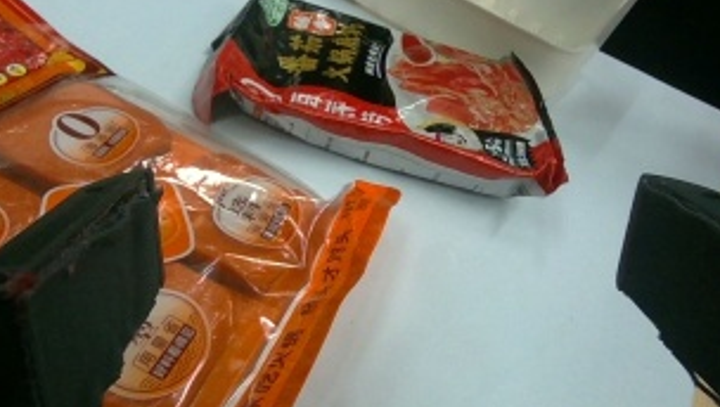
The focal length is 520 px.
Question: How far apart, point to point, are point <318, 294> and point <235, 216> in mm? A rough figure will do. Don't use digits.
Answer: forty-five millimetres

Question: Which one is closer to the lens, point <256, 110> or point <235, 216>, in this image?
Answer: point <235, 216>

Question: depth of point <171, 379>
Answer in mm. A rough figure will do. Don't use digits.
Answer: one hundred fifty millimetres

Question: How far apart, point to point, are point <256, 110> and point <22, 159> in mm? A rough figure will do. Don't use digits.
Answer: one hundred twelve millimetres

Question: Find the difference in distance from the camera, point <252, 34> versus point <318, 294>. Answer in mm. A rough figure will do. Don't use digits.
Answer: one hundred nine millimetres

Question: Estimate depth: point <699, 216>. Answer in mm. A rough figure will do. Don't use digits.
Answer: seventy-six millimetres

